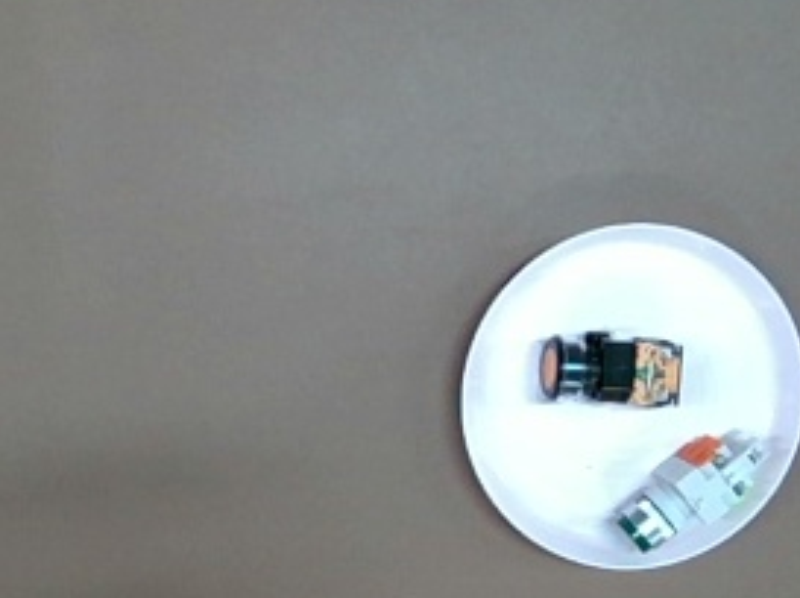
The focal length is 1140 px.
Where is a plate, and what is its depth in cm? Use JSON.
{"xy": [558, 461], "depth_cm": 62.0}
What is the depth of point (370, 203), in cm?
60.3
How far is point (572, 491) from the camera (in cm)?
62.2
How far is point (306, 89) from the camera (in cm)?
59.4
